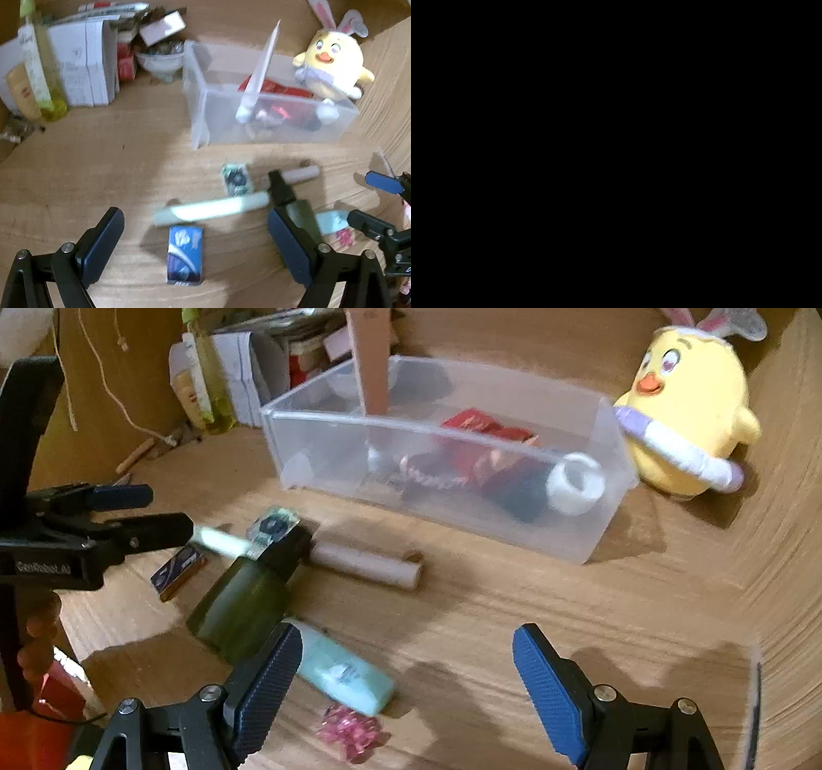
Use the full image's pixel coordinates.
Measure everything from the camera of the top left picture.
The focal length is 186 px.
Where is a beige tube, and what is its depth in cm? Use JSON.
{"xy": [301, 174], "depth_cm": 19.2}
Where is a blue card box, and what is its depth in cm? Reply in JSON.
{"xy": [186, 254], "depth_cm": 13.4}
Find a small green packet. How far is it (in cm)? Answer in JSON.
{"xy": [237, 180], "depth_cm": 17.9}
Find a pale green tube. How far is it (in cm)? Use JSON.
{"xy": [210, 210], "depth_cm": 15.6}
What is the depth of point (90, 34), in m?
0.17
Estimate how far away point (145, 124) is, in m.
0.23
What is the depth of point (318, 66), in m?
0.31
